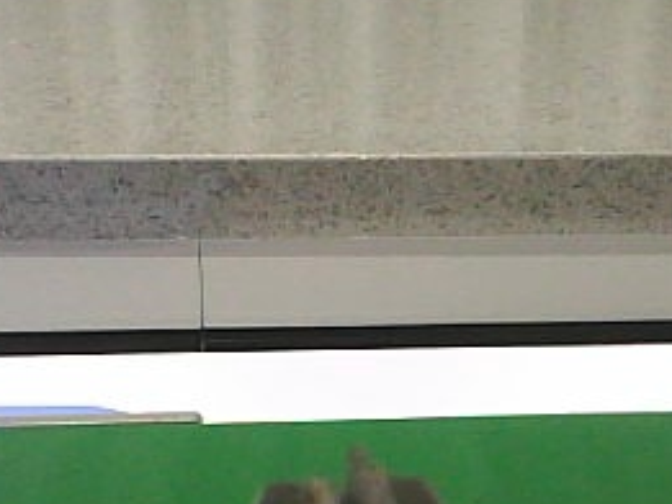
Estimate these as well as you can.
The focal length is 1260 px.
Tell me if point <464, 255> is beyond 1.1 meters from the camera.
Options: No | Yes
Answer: No
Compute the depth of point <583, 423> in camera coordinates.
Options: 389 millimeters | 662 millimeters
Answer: 389 millimeters
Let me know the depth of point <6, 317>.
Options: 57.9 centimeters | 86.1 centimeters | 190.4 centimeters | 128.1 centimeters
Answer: 57.9 centimeters
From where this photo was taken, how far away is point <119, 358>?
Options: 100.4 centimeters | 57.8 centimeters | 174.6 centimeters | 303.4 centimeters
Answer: 57.8 centimeters
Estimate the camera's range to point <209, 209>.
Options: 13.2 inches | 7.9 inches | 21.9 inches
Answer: 21.9 inches
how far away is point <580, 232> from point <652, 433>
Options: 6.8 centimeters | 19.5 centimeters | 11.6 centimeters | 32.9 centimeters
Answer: 19.5 centimeters
